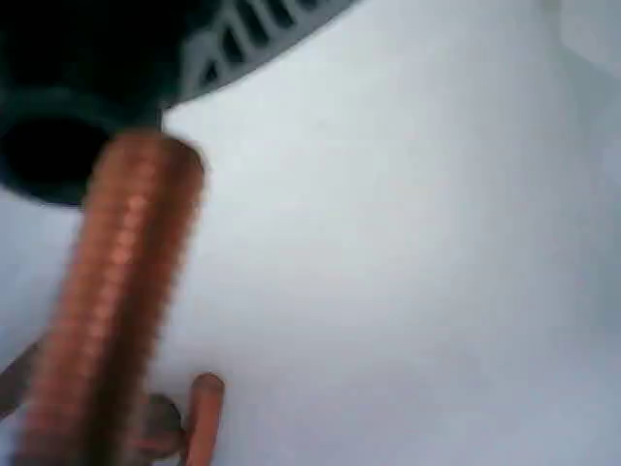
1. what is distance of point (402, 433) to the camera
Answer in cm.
approx. 19.9 centimeters
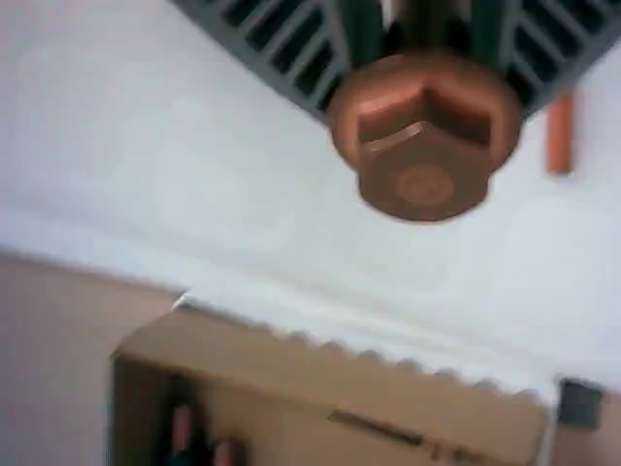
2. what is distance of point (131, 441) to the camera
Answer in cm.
approx. 27.3 centimeters
